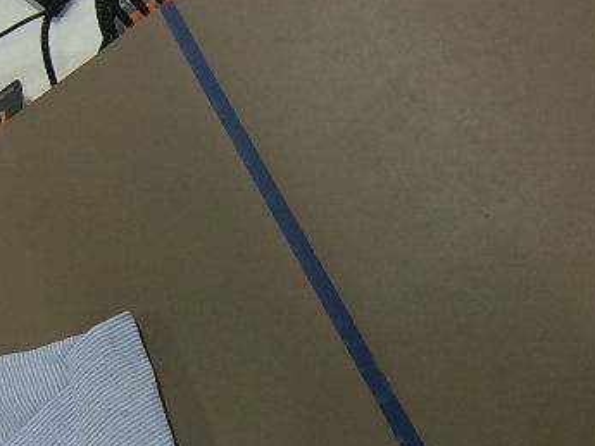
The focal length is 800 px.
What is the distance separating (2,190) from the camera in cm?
51.0

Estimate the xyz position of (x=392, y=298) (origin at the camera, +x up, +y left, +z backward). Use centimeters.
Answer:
(-3.9, -4.8, -40.5)

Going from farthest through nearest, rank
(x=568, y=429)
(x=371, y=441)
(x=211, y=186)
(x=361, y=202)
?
(x=211, y=186)
(x=361, y=202)
(x=371, y=441)
(x=568, y=429)

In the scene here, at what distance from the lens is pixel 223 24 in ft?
1.621

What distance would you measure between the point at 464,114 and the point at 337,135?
2.73 inches

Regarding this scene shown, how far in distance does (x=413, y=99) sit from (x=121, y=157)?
17.9 centimetres

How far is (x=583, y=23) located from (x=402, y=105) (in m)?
0.100

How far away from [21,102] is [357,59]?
30.7 centimetres

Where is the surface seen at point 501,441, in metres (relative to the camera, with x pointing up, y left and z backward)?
(-0.102, -0.095, -0.365)

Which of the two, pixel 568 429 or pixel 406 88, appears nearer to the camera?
pixel 568 429

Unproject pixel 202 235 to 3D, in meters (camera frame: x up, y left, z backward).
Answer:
(-0.007, 0.054, -0.453)

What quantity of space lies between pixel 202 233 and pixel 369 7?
0.160 metres

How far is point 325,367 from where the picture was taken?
0.404 m

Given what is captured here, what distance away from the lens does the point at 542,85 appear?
0.416m

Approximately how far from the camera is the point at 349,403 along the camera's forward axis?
394 millimetres

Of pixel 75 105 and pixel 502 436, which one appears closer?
pixel 502 436

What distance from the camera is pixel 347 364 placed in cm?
40.1

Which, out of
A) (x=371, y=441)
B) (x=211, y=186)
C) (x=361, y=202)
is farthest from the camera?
(x=211, y=186)

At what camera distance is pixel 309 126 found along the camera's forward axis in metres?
0.453

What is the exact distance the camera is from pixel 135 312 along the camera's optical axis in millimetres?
451

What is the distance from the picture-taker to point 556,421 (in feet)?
1.183

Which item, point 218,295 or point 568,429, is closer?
point 568,429

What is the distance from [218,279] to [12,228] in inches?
5.83
